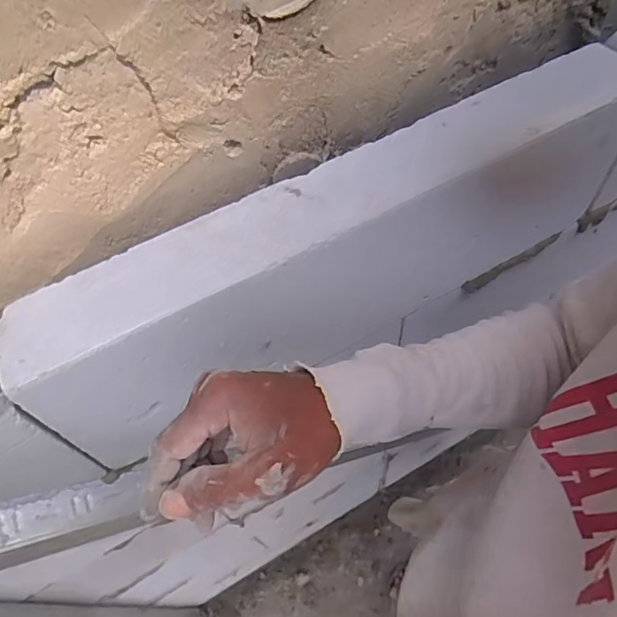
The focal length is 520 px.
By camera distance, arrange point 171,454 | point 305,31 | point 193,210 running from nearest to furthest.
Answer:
point 171,454, point 305,31, point 193,210

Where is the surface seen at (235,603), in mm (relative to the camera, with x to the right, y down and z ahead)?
(-187, 758, 1376)

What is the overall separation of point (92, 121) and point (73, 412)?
0.217m

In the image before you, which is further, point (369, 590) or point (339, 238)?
point (369, 590)

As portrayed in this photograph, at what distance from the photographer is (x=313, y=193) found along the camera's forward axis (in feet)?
1.371

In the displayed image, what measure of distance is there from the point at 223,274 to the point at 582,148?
37.2 centimetres

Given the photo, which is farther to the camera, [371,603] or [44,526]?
[371,603]

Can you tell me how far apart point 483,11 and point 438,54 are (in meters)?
0.054

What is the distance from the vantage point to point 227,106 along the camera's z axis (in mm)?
400

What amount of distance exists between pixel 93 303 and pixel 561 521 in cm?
35.5

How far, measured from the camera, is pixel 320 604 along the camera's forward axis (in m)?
1.370

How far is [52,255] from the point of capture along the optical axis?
433 millimetres

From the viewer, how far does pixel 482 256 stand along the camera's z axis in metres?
0.574

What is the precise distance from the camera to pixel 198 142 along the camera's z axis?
0.417m

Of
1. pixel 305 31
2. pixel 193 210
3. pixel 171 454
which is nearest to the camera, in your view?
pixel 171 454

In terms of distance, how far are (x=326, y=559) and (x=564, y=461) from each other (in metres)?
1.208

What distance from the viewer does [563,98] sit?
46.1cm

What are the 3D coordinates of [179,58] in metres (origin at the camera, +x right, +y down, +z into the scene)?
(-0.090, -0.174, 0.354)

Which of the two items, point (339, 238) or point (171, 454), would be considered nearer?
point (171, 454)

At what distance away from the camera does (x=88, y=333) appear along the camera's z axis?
361mm

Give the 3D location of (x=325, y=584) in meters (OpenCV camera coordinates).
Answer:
(0.044, 0.717, 1.386)

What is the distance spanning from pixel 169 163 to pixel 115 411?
208 mm

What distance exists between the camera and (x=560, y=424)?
35.3cm
